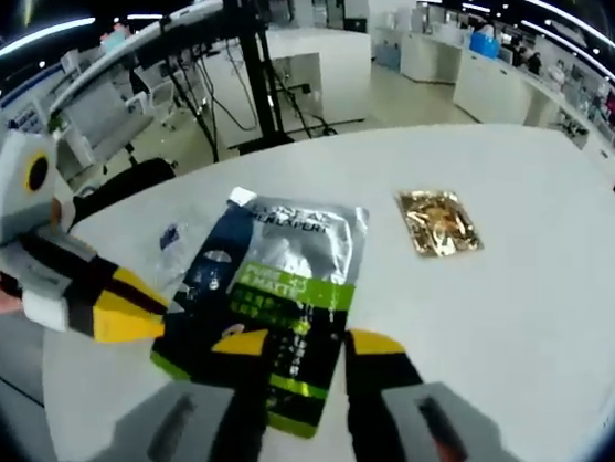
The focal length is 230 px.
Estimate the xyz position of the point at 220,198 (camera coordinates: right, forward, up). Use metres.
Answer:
(-0.084, 0.211, 0.031)

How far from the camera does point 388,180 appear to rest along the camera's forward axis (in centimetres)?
20.4

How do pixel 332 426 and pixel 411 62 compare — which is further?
pixel 411 62

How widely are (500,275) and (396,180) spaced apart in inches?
5.07

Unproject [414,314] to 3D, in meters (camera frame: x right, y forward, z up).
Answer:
(0.068, 0.129, -0.053)

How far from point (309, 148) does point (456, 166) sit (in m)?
0.169

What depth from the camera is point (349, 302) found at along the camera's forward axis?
0.136 meters

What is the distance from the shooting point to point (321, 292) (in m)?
0.141

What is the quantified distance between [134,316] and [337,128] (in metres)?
1.832

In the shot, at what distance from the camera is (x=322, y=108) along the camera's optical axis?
1.607 meters

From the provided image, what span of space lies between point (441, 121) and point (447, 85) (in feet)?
5.075

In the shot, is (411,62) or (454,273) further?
(411,62)

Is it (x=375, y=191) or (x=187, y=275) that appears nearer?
(x=187, y=275)

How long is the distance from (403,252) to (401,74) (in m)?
3.710

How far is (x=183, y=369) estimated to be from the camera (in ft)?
0.359

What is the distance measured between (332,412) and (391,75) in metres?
3.635

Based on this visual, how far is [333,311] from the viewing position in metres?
0.133

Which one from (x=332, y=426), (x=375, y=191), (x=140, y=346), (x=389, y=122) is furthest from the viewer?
(x=389, y=122)

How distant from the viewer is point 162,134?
2.186 metres

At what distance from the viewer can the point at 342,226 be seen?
0.568ft

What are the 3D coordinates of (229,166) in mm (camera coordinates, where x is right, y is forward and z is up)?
(-88, 242, 72)

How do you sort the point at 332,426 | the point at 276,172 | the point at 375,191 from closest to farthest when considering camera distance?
the point at 332,426 → the point at 375,191 → the point at 276,172

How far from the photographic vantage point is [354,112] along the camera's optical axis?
1671mm
